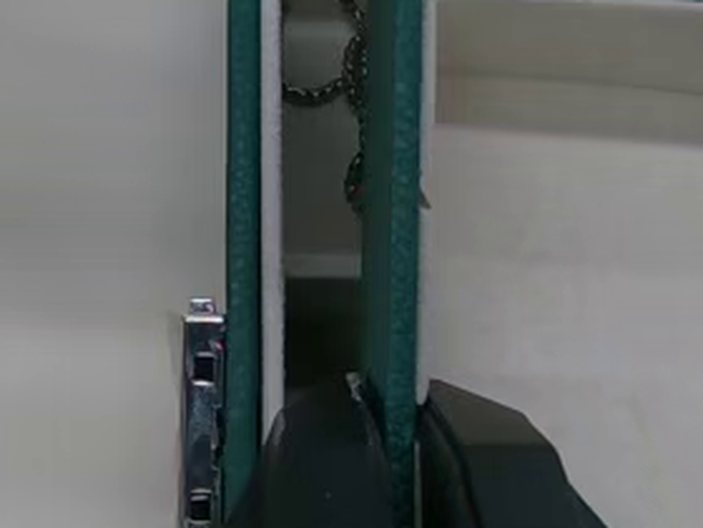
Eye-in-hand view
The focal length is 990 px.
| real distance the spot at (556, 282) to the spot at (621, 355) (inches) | 0.5 |
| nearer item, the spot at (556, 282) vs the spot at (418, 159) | spot at (418, 159) |
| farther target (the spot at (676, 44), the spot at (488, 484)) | spot at (676, 44) |
